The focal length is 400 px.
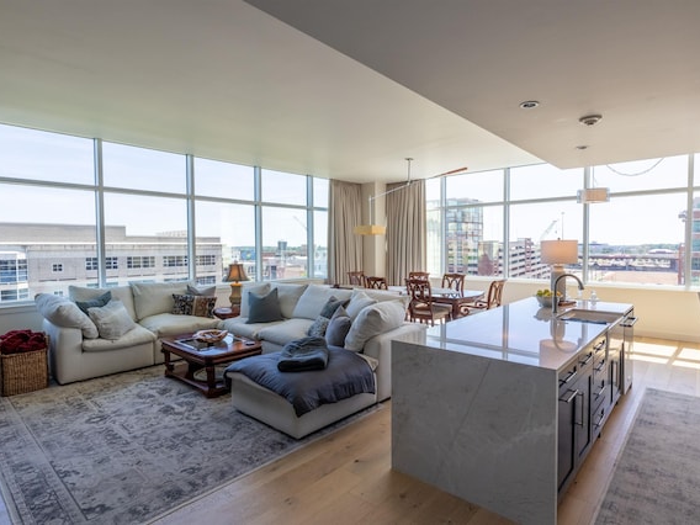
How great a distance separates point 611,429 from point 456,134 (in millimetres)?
3677

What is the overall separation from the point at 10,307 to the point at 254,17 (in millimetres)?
4652

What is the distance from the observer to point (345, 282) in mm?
8841

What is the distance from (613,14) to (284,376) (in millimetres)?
2829

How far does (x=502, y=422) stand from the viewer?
2.05 meters

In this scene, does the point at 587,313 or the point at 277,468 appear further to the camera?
the point at 587,313

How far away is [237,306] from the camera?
6.01 meters

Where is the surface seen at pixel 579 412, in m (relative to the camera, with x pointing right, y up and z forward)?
(1.31, -0.85, 2.27)

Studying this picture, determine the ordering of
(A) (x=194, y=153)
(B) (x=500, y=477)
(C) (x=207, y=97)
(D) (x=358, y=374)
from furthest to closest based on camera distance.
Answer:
(A) (x=194, y=153), (C) (x=207, y=97), (D) (x=358, y=374), (B) (x=500, y=477)

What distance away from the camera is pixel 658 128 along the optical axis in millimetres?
3319

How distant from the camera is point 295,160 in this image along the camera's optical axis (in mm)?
6873

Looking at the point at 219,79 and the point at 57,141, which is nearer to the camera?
the point at 219,79

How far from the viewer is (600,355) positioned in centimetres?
263

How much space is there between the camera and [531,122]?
323cm

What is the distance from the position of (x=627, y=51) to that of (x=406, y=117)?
263 centimetres

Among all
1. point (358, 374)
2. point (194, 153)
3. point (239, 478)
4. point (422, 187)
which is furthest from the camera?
point (422, 187)

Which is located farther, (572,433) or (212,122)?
(212,122)

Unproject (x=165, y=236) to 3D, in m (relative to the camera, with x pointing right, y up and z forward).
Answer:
(-2.86, 0.41, 6.35)

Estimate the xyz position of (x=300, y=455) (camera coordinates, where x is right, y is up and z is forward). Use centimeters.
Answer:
(-34, -131, 276)

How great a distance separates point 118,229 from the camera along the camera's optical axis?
586 cm

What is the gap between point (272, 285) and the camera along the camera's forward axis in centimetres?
618

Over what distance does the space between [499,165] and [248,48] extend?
17.8 feet

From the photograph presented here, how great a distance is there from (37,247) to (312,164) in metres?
4.11
